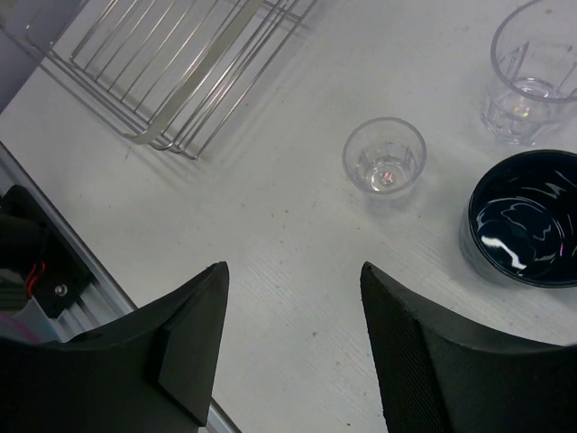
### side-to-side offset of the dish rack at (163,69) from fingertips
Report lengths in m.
About 0.170 m to the left.

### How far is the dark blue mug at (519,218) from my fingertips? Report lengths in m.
Roughly 0.233 m.

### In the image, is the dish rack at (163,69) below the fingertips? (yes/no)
No.

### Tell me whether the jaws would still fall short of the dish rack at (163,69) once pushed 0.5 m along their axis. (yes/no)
No

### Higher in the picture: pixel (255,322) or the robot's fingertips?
In the picture, the robot's fingertips appear higher than pixel (255,322).

